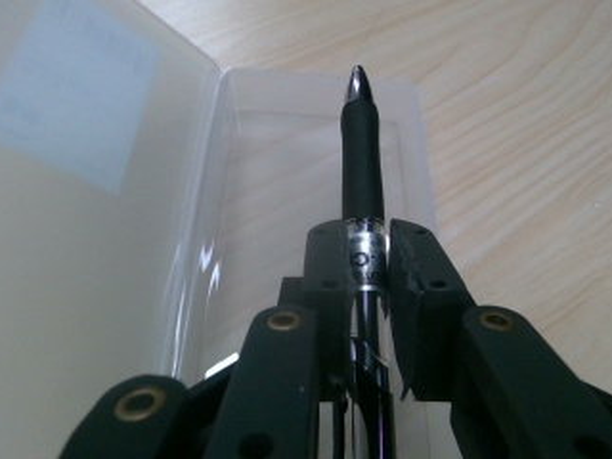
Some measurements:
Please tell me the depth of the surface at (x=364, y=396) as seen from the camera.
The surface at (x=364, y=396) appears at a camera distance of 8.7 cm.
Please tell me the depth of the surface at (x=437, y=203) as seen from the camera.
The surface at (x=437, y=203) appears at a camera distance of 15.6 cm.
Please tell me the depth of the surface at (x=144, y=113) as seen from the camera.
The surface at (x=144, y=113) appears at a camera distance of 12.1 cm.
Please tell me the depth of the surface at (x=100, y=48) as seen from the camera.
The surface at (x=100, y=48) appears at a camera distance of 11.5 cm.
